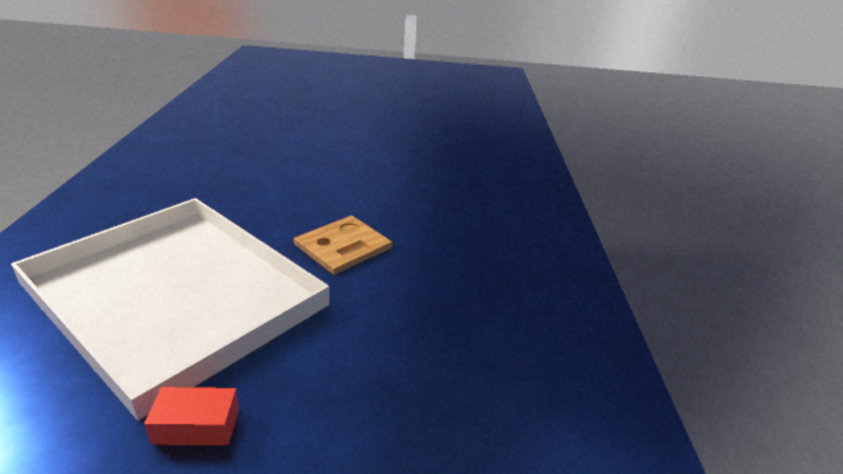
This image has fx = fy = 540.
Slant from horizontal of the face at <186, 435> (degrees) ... 90°
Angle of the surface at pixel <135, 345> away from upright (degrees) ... 90°
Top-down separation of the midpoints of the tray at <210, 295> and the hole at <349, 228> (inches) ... 10 inches
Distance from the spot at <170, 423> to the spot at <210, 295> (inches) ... 8 inches
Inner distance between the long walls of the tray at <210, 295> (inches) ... 9 inches
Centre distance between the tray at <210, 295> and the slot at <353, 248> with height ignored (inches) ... 9 inches
